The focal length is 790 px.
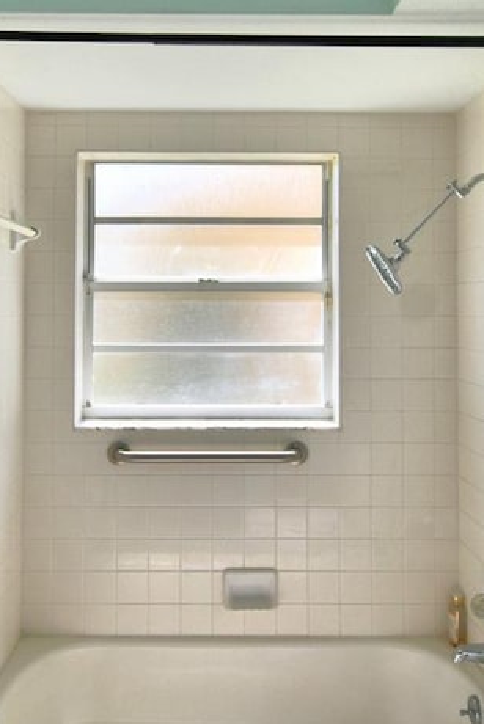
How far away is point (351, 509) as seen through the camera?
9.12 ft

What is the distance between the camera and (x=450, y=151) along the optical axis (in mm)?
2729

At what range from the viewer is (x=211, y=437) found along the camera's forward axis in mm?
2755

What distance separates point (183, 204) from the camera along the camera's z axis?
2825 mm

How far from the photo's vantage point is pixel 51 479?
2.74 metres

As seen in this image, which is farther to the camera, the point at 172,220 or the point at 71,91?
the point at 172,220

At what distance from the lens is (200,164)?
2789mm

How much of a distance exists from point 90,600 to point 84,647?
0.48ft

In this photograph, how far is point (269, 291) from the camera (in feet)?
9.33

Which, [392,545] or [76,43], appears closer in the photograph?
[76,43]

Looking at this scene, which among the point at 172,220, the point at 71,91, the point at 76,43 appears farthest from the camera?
the point at 172,220

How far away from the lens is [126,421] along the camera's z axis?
279cm

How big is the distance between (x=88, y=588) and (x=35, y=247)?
3.89 ft

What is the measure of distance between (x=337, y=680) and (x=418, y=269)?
141cm

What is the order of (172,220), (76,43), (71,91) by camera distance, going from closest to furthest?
(76,43) < (71,91) < (172,220)

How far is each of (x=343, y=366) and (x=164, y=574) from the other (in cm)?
94

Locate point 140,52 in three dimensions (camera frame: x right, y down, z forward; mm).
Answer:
(-261, -800, 1953)

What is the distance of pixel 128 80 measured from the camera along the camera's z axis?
88.8 inches

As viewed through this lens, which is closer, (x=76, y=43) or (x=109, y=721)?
(x=76, y=43)

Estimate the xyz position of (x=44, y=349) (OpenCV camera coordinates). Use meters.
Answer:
(-0.69, -0.05, 2.73)

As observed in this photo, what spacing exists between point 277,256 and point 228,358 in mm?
412

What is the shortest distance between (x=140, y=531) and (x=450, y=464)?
3.58ft

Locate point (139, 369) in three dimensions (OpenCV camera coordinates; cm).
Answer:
(-38, 2, 287)
